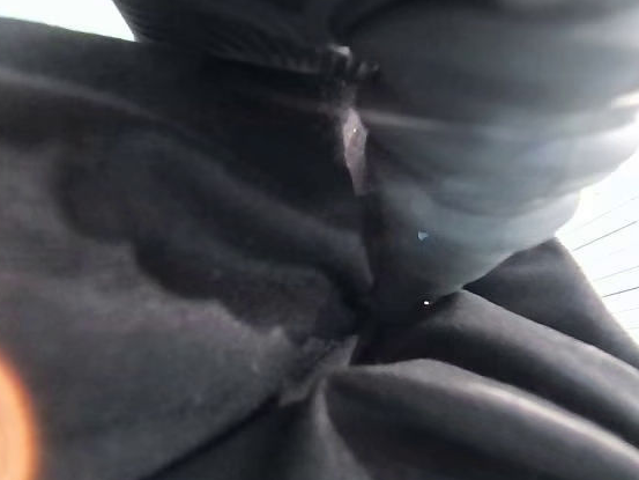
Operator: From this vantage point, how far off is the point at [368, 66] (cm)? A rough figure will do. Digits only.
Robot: 9
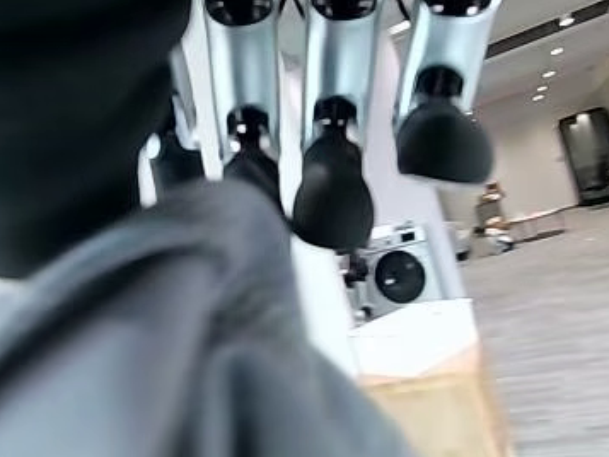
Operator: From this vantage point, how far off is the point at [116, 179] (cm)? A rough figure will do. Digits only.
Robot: 8
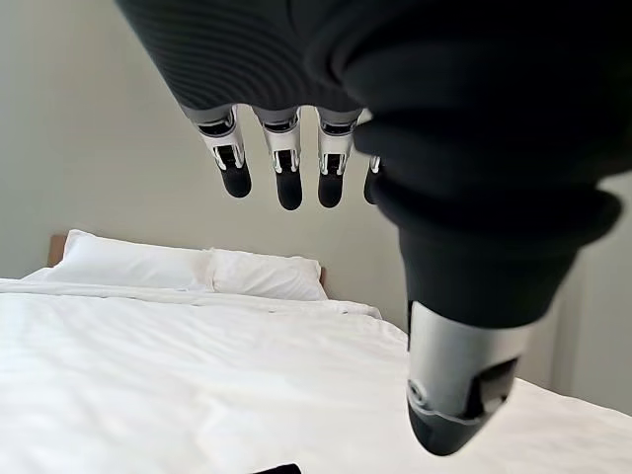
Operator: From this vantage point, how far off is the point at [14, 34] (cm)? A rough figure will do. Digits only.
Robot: 90
